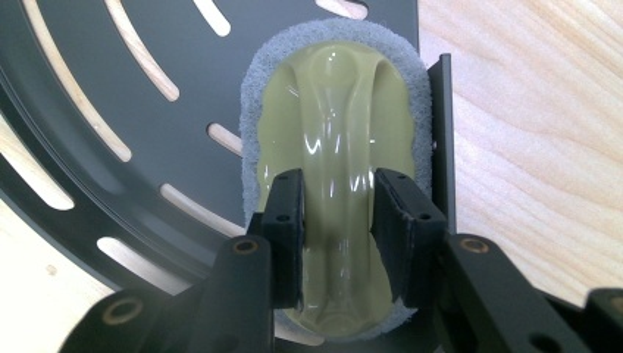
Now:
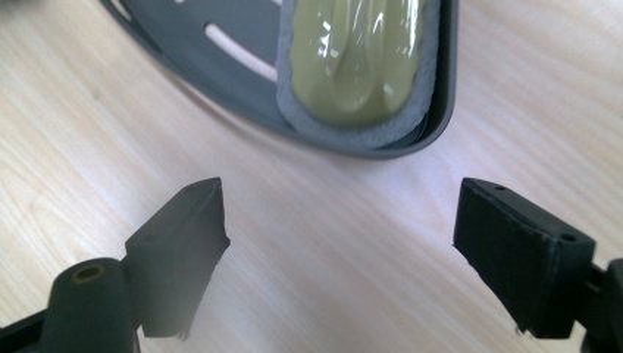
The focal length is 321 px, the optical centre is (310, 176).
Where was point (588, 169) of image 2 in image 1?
hidden
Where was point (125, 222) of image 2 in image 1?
out of view
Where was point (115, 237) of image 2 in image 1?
out of view
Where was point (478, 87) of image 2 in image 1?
[480, 231]
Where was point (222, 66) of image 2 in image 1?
[188, 232]
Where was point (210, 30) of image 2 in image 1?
[167, 191]
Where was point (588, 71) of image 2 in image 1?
[604, 204]
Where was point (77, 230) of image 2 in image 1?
out of view
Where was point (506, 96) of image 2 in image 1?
[512, 238]
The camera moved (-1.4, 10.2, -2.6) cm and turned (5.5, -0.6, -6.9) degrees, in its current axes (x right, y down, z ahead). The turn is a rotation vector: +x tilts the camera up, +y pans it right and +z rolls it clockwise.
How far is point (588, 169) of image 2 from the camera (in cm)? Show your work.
Same point in image 1: hidden, so can't triangulate
Estimated depth ~ 17.4 cm
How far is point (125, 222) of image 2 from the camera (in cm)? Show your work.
Same point in image 1: out of view, so can't triangulate
Estimated depth ~ 19.6 cm
